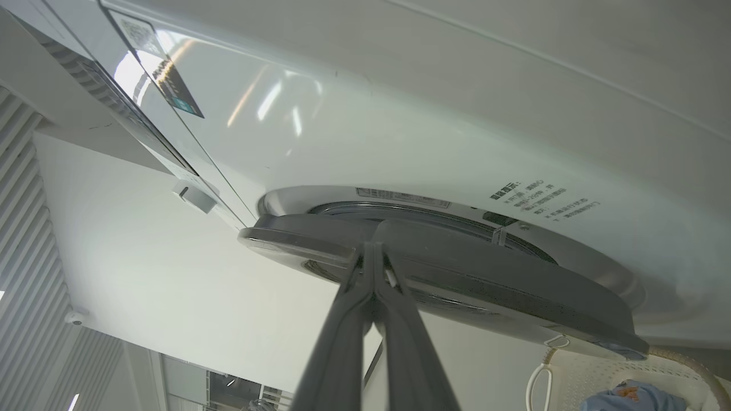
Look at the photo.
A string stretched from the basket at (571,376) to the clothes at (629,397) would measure 110 mm.
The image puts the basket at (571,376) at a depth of 487 mm.
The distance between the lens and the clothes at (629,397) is 381 mm.
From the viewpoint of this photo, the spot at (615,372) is 472 mm away.
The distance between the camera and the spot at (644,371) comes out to 427 mm.
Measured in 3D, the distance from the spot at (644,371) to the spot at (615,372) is 53 mm.
